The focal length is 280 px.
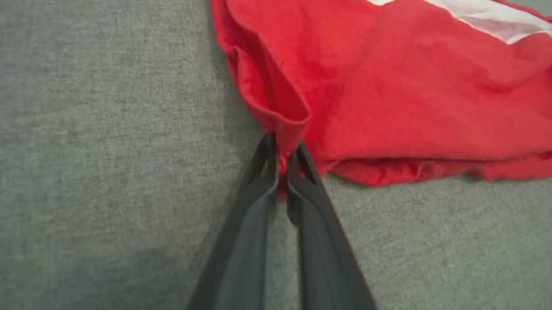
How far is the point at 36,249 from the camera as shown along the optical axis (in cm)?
7.4

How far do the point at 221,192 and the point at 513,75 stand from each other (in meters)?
0.223

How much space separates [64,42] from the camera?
0.090m

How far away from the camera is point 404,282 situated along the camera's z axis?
0.381 ft

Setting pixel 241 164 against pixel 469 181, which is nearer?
pixel 241 164

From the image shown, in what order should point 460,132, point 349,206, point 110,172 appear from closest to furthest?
point 110,172 < point 349,206 < point 460,132

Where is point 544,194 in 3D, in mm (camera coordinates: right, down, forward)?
(173, 26, 173)

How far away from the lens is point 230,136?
104 mm

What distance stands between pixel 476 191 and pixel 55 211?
0.184m

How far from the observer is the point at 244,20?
117 mm

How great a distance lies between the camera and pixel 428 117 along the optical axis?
0.462ft

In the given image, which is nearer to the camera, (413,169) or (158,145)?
(158,145)

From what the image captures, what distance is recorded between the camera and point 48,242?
0.076 metres

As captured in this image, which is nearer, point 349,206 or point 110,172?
point 110,172

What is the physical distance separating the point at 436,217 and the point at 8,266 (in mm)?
158

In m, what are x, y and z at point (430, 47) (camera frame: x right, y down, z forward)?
(0.096, -0.067, 0.165)

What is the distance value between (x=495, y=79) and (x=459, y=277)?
0.441 ft

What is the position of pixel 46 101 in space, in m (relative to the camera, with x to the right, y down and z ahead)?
(-0.073, -0.017, 0.083)

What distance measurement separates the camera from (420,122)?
0.137 meters

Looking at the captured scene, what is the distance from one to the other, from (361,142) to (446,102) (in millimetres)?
75

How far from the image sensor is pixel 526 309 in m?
0.140

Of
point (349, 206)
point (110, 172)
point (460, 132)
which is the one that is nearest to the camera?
point (110, 172)

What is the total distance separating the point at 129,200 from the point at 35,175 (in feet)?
0.089
